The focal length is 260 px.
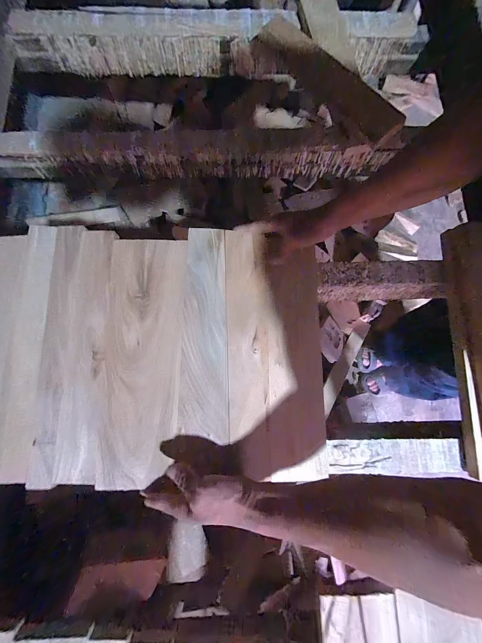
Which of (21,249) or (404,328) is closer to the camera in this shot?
(21,249)

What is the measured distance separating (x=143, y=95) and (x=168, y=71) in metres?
0.402

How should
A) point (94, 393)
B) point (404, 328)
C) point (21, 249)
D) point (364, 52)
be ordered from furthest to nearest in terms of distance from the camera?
1. point (404, 328)
2. point (364, 52)
3. point (21, 249)
4. point (94, 393)

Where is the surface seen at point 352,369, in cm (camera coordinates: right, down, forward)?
(47.7, 20.6, 110.2)

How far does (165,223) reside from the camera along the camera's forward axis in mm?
965

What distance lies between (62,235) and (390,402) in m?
1.295

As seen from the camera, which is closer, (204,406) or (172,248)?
(204,406)

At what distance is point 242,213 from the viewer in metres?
1.150

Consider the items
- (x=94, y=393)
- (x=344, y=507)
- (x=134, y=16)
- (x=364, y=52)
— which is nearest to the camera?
(x=344, y=507)

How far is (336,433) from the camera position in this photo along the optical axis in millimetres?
890

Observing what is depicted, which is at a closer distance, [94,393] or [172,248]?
[94,393]

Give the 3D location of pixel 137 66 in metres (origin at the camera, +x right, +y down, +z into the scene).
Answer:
(-0.256, -0.630, 0.634)

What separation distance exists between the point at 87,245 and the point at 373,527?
559 millimetres

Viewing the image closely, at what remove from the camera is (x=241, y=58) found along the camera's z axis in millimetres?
636

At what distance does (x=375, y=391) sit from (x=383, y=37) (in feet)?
3.645

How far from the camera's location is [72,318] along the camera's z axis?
1.448 ft

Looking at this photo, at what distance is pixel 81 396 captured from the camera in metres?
0.405

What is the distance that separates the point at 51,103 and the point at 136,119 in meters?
0.273

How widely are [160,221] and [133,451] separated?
828 millimetres

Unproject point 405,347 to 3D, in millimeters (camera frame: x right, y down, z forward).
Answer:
(674, 109, 1055)

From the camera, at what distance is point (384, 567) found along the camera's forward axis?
223mm

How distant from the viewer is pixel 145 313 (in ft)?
1.419

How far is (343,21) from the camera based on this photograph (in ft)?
1.975
